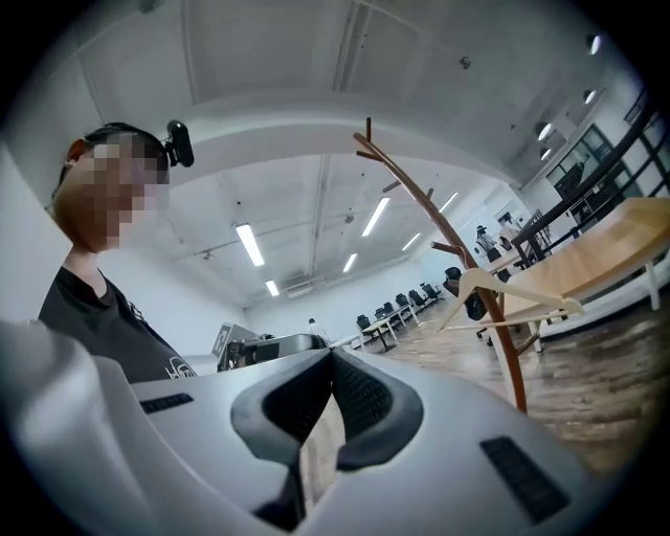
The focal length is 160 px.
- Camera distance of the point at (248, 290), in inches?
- 171.9 inches.
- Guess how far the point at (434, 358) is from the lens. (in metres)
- 1.916 metres.
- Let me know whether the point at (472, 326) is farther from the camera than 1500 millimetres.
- Yes.
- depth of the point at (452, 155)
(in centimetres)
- 139.7 centimetres.
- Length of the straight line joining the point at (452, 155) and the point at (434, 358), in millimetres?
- 2735 millimetres.
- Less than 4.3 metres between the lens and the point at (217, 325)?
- Yes.
